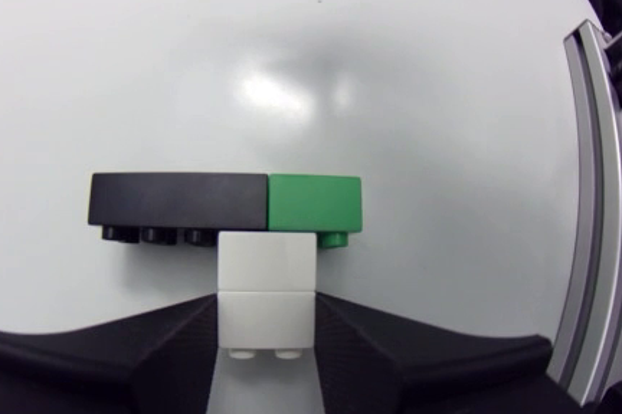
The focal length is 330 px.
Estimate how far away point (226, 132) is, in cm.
14.6
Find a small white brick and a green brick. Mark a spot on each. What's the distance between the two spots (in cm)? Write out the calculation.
Small white brick: at (268, 260), depth ≈ 10.5 cm
Green brick: at (316, 201), depth ≈ 10.8 cm
Gap in the image plane ≈ 2.5 cm
Depth gap = 10.8 − 10.5 = 0.3 cm
Total distance = √(gap in the image plane² + depth gap²) = √(2.5² + 0.3²) = 2.5 cm
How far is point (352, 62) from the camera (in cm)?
15.2
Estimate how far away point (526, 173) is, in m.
0.141
